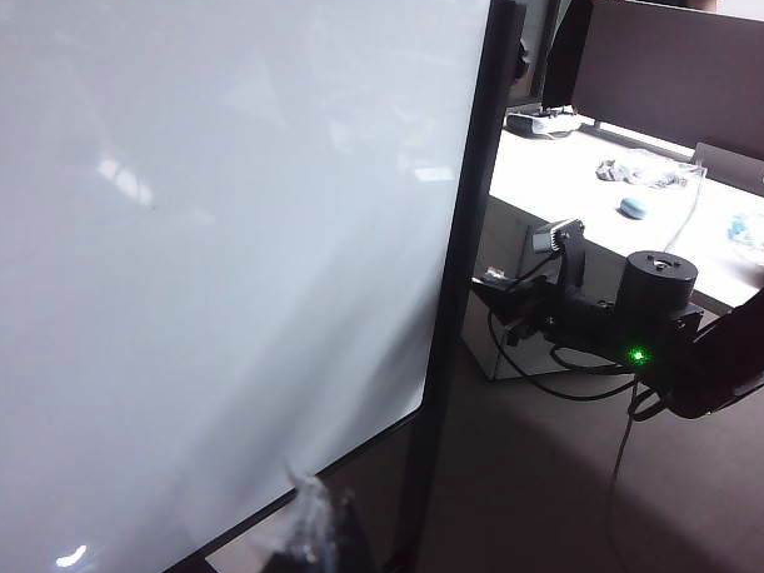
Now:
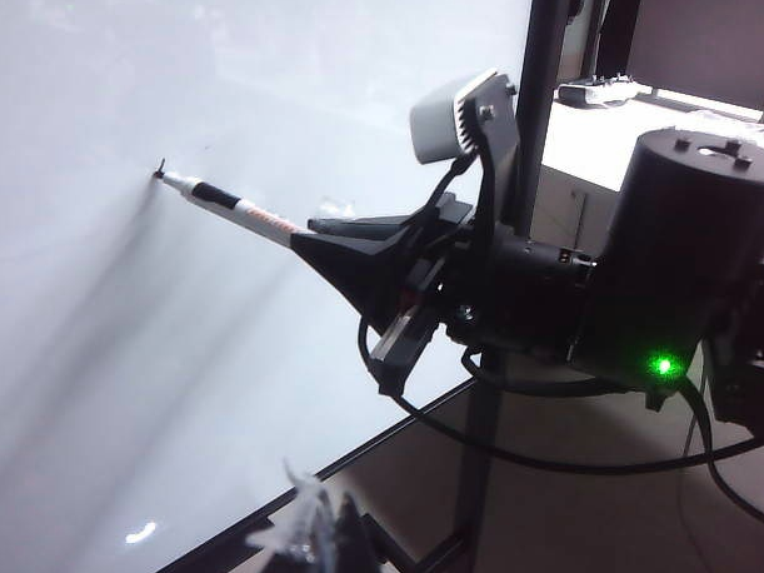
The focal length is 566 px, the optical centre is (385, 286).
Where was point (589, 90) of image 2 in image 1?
[536, 121]
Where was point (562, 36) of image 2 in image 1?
[507, 94]
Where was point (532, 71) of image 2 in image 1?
[478, 130]
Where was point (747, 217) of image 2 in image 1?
moved
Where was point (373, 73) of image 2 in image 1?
[326, 135]
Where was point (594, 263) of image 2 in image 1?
moved
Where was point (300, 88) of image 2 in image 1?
[254, 151]
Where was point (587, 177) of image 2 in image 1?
[531, 211]
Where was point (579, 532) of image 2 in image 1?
[515, 549]
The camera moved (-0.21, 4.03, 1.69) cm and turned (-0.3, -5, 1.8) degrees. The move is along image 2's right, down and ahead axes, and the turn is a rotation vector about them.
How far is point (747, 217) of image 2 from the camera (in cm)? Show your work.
In image 1: it moved, so can't triangulate
Depth ≈ 20.9 cm
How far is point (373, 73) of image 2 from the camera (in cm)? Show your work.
In image 1: (326, 135)
Lens distortion: small
Without the rotation = (326, 135) rotated by (0.3, 5, -1.8) degrees = (371, 134)
Parallax in y = 134 − 73 = 61 px
Pixels from centre = 134 − 286 = -152 px
Depth = (focal length × move down − pixels from centre × move ahead) / parallax = (566 × 4.03 − (-152) × 1.69) / 61 = (2280.98 − (-256.88)) / 61 = 2537.86 / 61 = 41.6 cm
